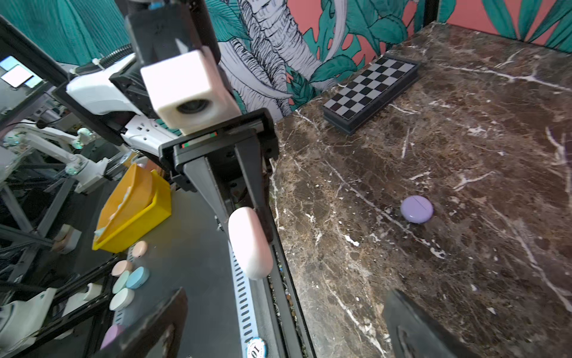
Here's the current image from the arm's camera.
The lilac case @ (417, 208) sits 36 cm from the gripper's fingertips.
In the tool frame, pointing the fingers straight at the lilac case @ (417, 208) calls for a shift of 24 cm right and 11 cm down.
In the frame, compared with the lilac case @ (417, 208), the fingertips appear lower.
